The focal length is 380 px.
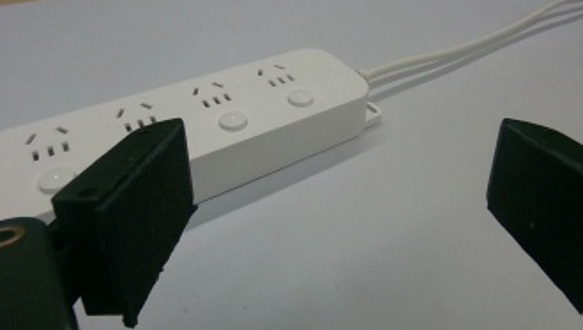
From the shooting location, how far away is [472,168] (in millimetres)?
226

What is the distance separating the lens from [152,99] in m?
0.220

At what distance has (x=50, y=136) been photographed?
0.195m

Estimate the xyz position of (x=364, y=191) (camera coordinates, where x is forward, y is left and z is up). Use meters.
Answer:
(0.213, -0.041, -0.015)

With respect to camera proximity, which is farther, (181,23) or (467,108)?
(181,23)

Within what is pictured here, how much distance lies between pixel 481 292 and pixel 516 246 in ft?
0.119

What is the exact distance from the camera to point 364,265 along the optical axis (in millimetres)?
180

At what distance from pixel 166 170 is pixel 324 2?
37.8 centimetres

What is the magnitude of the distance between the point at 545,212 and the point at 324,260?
0.115 meters

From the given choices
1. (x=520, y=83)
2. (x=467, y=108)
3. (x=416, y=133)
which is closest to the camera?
(x=416, y=133)

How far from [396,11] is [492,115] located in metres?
0.191

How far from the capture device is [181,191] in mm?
95

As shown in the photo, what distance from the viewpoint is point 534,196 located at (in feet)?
0.272

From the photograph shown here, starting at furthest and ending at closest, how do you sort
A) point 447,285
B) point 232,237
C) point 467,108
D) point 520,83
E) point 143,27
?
1. point 143,27
2. point 520,83
3. point 467,108
4. point 232,237
5. point 447,285

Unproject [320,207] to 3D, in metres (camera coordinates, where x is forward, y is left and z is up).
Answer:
(0.205, -0.016, -0.023)

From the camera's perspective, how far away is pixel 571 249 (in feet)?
0.242

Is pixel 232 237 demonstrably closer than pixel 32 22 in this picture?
Yes

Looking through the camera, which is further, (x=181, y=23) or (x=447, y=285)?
(x=181, y=23)

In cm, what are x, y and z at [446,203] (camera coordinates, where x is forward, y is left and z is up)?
(20.7, -8.5, -2.1)

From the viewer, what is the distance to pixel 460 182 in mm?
218

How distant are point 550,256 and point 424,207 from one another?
12.6 centimetres

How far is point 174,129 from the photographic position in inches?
3.72

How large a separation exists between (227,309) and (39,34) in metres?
0.318
